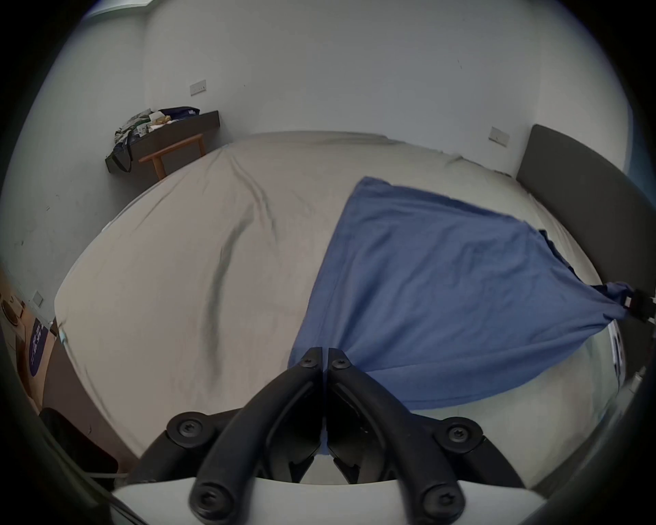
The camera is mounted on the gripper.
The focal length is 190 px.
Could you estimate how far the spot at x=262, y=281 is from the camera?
24.7 cm
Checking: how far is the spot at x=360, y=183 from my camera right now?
45.7 cm
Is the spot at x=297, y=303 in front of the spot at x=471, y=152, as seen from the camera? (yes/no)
yes
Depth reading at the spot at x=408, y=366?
16.9 cm
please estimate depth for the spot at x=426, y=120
89.1 cm
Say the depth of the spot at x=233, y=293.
23.0 cm
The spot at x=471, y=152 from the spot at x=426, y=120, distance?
38.4 cm
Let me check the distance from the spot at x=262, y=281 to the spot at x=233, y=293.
4.3 cm
